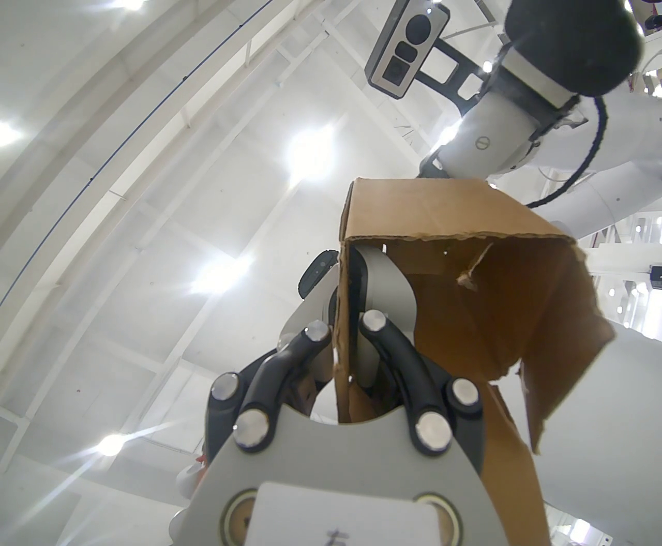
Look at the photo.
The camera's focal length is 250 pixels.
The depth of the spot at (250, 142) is 11.1 feet.
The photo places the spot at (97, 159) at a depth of 8.7 feet.
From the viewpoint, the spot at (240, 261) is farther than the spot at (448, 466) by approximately 11.9 feet.
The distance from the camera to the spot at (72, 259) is 9.0 feet.
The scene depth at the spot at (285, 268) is 12.5 feet.
